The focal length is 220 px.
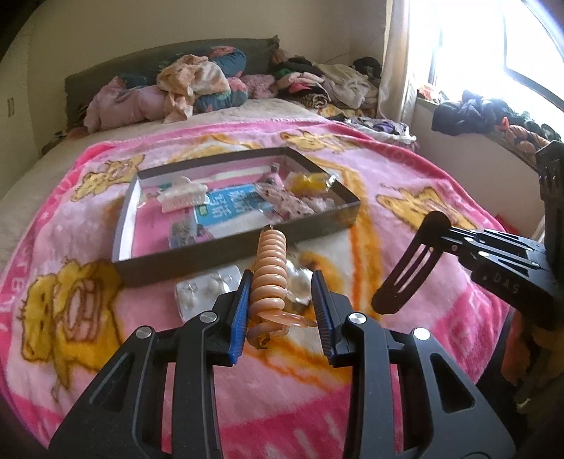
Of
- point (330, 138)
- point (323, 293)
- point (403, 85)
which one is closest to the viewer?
point (323, 293)

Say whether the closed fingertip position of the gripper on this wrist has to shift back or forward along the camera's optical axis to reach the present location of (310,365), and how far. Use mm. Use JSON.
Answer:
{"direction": "forward", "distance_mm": 19}

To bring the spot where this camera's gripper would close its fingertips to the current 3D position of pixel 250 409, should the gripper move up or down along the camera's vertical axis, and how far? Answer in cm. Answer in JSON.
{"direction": "down", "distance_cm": 10.3}

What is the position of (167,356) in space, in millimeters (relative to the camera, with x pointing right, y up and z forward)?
(-42, -49, 62)

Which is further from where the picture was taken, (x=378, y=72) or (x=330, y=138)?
(x=378, y=72)

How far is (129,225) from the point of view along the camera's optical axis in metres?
0.243

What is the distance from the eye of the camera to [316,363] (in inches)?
5.94

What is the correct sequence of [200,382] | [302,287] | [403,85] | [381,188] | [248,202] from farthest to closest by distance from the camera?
[403,85], [381,188], [248,202], [302,287], [200,382]

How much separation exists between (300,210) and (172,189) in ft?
0.622

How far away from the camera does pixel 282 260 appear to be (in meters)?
0.120

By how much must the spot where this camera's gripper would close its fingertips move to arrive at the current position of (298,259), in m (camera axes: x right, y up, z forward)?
(0.018, -0.003, 0.103)

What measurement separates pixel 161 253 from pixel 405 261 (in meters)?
0.221

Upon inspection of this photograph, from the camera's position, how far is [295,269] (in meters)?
0.189

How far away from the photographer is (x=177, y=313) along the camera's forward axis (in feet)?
0.561

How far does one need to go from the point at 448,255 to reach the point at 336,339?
0.279 meters

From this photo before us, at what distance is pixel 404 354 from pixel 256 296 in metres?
0.071

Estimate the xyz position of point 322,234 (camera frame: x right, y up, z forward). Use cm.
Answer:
(5.1, -1.2, 26.6)

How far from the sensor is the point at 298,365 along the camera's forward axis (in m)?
0.149

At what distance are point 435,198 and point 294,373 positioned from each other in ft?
1.422

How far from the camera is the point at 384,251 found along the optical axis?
0.248 meters

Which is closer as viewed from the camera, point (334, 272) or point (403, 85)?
point (334, 272)

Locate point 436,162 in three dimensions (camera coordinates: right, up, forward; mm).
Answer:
(1219, 487, 1340)

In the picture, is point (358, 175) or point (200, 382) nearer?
point (200, 382)

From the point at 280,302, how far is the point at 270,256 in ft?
0.099

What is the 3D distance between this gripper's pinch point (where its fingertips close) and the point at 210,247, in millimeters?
98

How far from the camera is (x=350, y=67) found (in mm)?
1640

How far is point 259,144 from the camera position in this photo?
1.767ft
